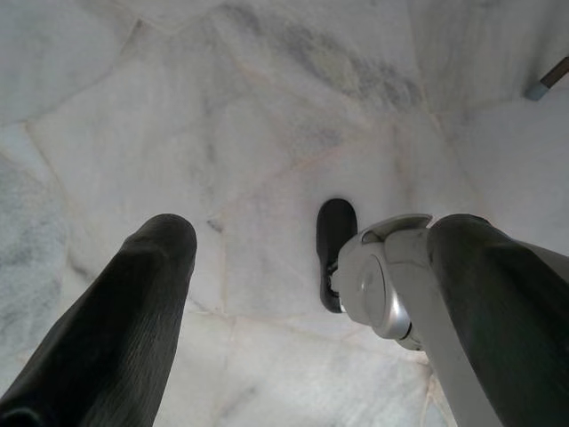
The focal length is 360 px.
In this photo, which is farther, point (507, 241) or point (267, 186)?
point (267, 186)

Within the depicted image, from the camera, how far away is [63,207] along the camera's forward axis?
603mm

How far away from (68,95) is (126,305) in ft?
2.173

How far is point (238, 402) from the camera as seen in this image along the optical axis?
606mm

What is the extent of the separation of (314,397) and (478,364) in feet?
1.967

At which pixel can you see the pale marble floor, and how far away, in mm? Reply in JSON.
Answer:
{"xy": [267, 115], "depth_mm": 592}

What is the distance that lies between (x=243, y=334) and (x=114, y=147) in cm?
38.1

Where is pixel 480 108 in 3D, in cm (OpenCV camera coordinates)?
(31.6, -16.9, 58.9)

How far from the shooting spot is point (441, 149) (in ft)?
1.945

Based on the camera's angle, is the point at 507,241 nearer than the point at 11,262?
Yes

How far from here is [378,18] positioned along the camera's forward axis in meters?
0.585

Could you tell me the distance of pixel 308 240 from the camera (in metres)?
0.601

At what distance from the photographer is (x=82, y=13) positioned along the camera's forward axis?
0.587 m

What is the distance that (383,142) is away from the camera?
593mm

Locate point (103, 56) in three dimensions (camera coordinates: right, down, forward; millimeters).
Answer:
(-305, -255, 590)

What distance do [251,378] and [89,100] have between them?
539 millimetres

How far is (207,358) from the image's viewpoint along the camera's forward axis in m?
0.606
